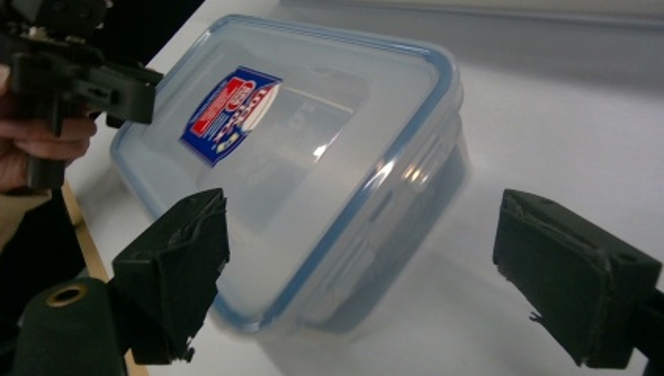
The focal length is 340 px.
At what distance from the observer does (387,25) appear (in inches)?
10.00

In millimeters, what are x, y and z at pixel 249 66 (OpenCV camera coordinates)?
(-43, -64, 180)

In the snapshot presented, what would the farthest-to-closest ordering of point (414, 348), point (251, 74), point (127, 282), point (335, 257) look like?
1. point (251, 74)
2. point (414, 348)
3. point (335, 257)
4. point (127, 282)

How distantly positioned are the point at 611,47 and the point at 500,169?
8.0 centimetres

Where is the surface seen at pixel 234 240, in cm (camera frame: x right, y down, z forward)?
(-3.7, 2.0, 12.9)

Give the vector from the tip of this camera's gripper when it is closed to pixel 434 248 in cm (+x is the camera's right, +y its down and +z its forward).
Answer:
(4.0, 2.2, 4.8)

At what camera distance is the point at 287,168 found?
0.132m

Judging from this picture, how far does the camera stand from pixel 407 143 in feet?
0.360

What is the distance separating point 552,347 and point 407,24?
8.43 inches

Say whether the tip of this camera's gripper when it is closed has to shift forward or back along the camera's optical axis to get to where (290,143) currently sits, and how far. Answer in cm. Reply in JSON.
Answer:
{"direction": "forward", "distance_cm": 2.6}

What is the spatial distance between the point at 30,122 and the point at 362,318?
26.3 centimetres

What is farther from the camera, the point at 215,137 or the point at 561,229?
the point at 215,137

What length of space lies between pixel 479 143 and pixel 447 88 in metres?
0.073

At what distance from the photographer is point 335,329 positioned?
165 mm

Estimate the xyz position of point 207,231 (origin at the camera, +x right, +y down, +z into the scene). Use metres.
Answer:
(-0.029, 0.010, 0.078)

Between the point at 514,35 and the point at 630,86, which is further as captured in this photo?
the point at 514,35

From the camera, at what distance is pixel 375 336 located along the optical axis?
15.5cm

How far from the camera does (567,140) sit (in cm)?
15.4

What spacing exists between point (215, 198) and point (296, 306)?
4.3cm

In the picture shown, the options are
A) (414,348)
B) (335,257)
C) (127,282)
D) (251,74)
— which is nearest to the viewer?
(127,282)

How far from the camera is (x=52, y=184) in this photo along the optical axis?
0.262 m

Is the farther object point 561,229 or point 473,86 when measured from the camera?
point 473,86

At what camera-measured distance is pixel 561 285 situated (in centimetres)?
7.0

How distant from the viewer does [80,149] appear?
0.266m

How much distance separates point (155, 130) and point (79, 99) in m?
0.055

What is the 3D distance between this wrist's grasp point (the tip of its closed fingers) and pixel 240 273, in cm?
4.8

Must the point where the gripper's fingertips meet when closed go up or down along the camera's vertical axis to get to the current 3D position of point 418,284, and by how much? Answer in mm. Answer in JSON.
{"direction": "down", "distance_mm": 38}
